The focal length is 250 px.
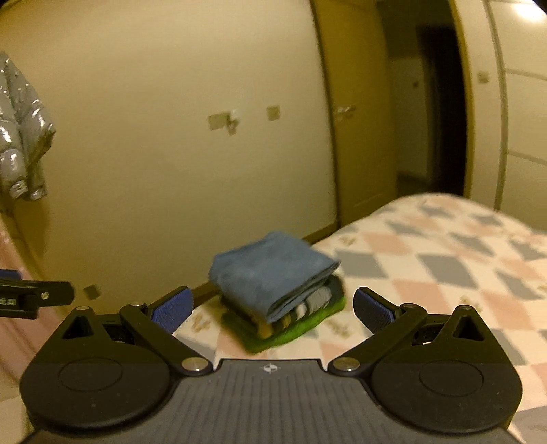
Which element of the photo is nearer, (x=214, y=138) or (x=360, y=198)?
(x=214, y=138)

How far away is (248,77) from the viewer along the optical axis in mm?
1359

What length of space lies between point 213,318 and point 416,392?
0.675 m

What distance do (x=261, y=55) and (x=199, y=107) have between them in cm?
54.8

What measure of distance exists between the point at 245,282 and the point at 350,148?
65.89 inches

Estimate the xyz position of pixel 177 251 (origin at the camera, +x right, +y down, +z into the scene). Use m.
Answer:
(-0.594, 0.123, 1.491)

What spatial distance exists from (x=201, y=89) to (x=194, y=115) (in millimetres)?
161

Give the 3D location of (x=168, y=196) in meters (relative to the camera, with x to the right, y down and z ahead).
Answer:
(-0.600, -0.203, 1.352)

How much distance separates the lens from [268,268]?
60.1cm

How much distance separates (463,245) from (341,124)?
1327 millimetres

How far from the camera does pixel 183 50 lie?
1096 millimetres

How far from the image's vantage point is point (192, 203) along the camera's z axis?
4.759ft

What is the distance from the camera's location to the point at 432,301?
56.3 cm

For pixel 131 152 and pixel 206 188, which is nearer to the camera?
pixel 131 152

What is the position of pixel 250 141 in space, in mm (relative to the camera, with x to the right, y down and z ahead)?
(-148, -567, 1521)

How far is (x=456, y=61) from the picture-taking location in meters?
2.026

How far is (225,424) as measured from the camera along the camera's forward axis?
1.49 inches

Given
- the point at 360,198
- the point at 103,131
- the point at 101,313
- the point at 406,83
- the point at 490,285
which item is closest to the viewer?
the point at 490,285

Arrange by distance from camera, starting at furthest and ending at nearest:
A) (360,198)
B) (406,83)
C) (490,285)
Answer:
1. (406,83)
2. (360,198)
3. (490,285)

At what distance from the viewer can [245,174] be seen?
5.182ft

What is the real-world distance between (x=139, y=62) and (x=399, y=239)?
4.915 ft

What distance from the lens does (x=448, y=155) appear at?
2785 mm

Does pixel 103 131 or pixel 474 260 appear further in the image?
pixel 103 131
